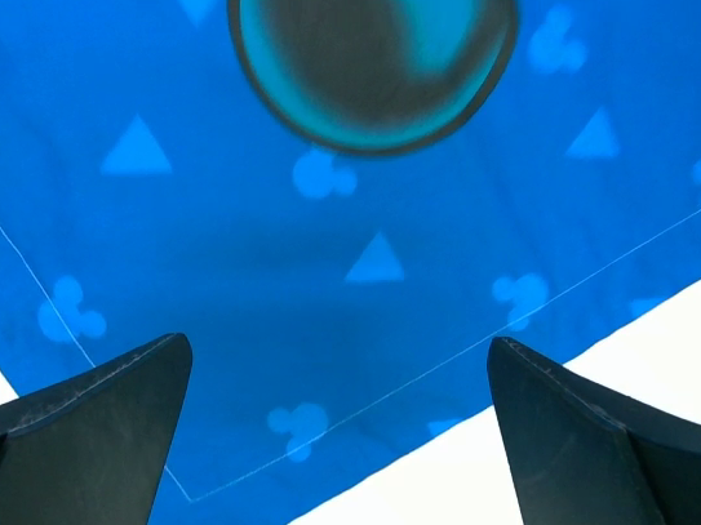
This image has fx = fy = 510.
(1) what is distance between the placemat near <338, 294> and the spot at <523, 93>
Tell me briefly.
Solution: Just about 16 cm.
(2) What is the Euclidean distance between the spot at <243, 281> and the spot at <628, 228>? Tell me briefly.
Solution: Straight line: 24 cm.
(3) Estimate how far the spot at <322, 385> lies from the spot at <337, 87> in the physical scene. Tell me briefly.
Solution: Around 17 cm.
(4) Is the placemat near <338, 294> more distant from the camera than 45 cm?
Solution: No
